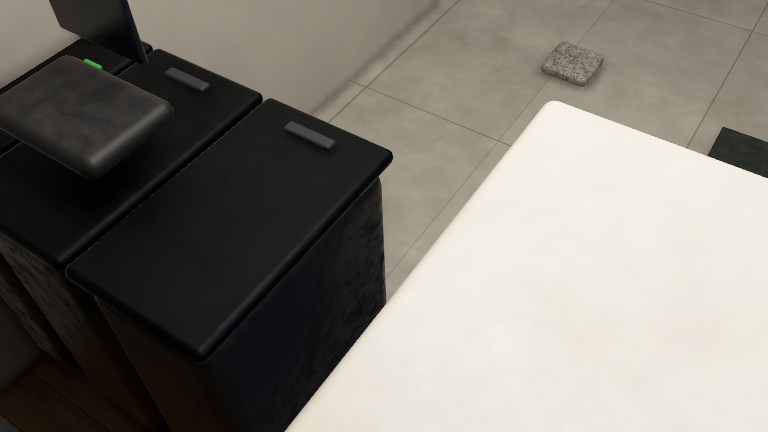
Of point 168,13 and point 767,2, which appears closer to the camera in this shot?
point 168,13

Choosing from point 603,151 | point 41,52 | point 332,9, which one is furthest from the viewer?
point 332,9

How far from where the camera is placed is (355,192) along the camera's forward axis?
1369 mm

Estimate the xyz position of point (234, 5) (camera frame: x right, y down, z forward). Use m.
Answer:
(-0.453, -0.637, 2.139)

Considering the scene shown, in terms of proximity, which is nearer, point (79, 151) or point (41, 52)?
point (79, 151)

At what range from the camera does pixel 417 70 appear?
2933 mm

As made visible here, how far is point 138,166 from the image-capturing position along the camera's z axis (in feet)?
4.672

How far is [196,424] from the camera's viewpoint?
58.81 inches

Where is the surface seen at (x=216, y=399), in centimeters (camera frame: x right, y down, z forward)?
(-30.8, 33.7, 129.8)

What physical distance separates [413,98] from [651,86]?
95.3 cm

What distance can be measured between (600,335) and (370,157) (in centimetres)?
60.9

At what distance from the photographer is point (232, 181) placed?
4.557 ft

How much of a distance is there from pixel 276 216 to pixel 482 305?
18.33 inches

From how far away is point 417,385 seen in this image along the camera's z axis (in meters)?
0.960

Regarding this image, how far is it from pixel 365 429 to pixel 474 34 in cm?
245.8

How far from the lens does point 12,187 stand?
1394mm

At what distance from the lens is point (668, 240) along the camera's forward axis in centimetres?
111.5

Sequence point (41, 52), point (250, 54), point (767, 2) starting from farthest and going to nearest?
point (767, 2) → point (250, 54) → point (41, 52)

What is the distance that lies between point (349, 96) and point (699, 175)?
180.8 centimetres

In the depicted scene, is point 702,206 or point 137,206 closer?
point 702,206

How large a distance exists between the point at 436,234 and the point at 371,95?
76.5cm

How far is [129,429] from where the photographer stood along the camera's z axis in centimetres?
190.0

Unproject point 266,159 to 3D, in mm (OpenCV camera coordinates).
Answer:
(-237, -114, 1428)
